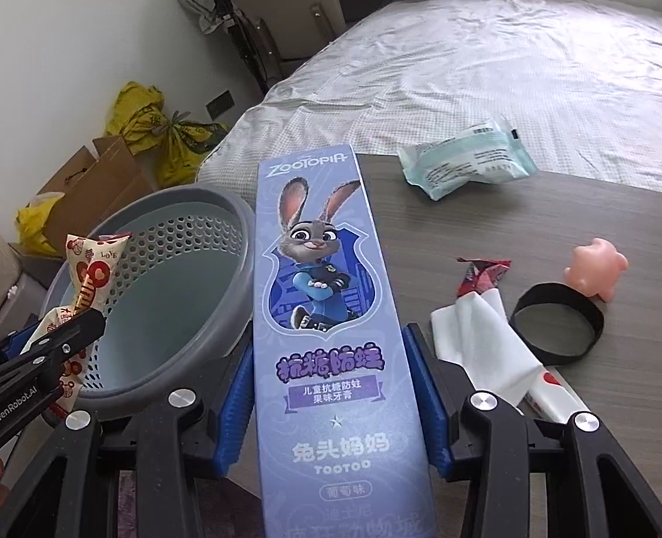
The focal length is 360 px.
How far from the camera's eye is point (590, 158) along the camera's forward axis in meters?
0.39

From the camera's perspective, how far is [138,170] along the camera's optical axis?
1017 mm

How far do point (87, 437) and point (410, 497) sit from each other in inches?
2.90

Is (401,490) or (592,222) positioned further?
(592,222)

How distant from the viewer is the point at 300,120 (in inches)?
24.87

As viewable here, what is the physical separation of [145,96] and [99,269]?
1290 mm

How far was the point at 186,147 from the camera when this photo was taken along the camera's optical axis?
127.5cm

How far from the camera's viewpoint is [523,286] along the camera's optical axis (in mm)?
218

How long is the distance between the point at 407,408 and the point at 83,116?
1.46m

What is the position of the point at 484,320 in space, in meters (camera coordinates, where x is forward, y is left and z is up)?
(0.188, -0.086, -0.030)

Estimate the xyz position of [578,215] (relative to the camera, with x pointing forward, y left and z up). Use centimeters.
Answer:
(23.5, -19.6, 3.8)

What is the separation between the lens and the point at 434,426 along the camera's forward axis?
0.08m

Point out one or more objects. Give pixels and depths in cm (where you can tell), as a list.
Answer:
- crumpled white tissue (486, 347): 18.1 cm
- pink toy pig (598, 267): 17.5 cm
- teal wrapper (468, 159): 26.7 cm
- basket (180, 235): 42.3 cm
- red candy wrapper (480, 273): 21.6 cm
- black band (557, 323)

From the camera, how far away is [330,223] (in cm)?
12.5

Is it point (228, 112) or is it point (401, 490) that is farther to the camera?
point (228, 112)

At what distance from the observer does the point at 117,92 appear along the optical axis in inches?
43.73

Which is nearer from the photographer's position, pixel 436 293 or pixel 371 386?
pixel 371 386

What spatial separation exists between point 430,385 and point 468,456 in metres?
0.02
